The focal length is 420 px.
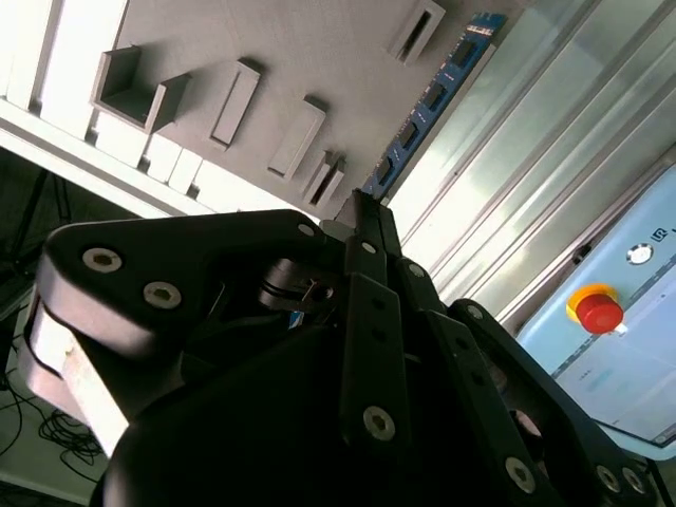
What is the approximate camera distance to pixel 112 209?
1.229 m

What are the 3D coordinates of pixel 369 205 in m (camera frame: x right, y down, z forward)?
(0.012, -0.017, 0.155)

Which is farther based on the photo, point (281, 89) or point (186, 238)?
point (281, 89)

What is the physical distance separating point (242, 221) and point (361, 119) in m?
0.199

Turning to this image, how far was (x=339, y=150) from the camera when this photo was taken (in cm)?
29.1

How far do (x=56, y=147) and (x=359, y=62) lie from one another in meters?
0.228

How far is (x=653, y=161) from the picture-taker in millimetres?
294

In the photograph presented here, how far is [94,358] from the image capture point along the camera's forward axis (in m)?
0.068

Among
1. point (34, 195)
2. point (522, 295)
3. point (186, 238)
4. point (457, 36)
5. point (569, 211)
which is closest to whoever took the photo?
point (186, 238)

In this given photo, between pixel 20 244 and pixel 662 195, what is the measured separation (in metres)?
1.220

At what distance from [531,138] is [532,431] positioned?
241mm

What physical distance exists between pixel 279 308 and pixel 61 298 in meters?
0.051

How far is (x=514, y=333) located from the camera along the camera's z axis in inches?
14.58

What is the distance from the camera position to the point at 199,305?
74mm

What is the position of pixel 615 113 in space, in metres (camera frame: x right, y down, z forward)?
(0.188, -0.093, 0.279)

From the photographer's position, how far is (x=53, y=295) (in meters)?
0.069

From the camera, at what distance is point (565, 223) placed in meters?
0.320

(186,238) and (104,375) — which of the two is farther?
(186,238)

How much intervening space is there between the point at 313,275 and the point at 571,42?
9.99 inches

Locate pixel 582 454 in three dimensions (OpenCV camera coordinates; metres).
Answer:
(0.050, 0.042, 0.084)

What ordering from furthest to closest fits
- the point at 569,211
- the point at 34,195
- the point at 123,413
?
the point at 34,195 → the point at 569,211 → the point at 123,413

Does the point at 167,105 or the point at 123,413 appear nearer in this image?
the point at 123,413

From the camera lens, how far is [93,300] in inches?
2.60
